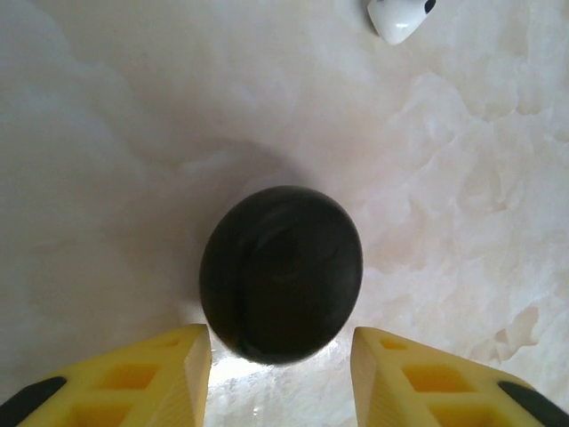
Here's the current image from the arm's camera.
Operator: If a divider were set up midway between the black round puck and the white earbud at (x=396, y=18), which compartment would the black round puck end up in, from the camera's view: left or right?
Robot: left
Operator: Told to pick the object farther right in the photo, which should the robot choose: the black round puck or the white earbud at (x=396, y=18)?
Robot: the white earbud
